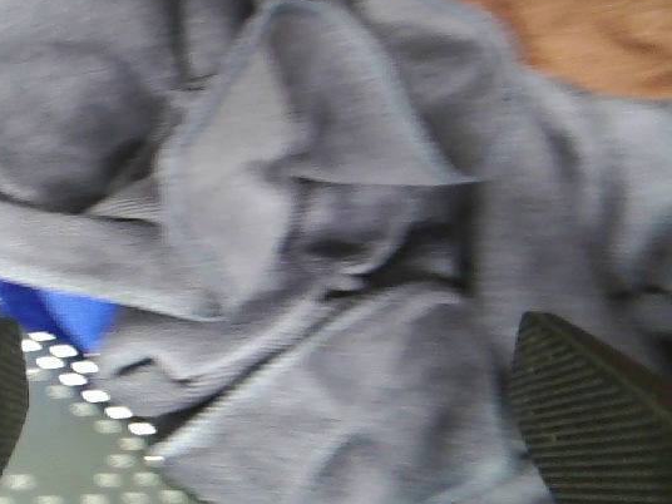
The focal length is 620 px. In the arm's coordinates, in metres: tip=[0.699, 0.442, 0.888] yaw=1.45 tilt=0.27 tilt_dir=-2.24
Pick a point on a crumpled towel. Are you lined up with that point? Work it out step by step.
Crumpled towel: at (282, 174)
Where the gripper would land: (330, 226)
Offset right in the picture ≈ -0.014 m
Offset up in the picture ≈ 0.021 m
Picture right, in the arm's axes = (cos(yaw), sin(yaw)) = (cos(1.45), sin(1.45)) = (0.121, 0.993)
Picture up, in the arm's axes = (-sin(yaw), cos(yaw)) = (-0.993, 0.121)
Move = offset right * picture right + offset up * picture up = -0.014 * (0.121, 0.993) + 0.021 * (-0.993, 0.121) = (-0.023, -0.011) m
New position = tip + move = (0.699, 0.442) + (-0.023, -0.011) = (0.676, 0.431) m
Distance to move = sqrt((-0.023)^2 + (-0.011)^2) = 0.025 m
Lined up (within 0.02 m)? 0.025 >= 0.02, so no
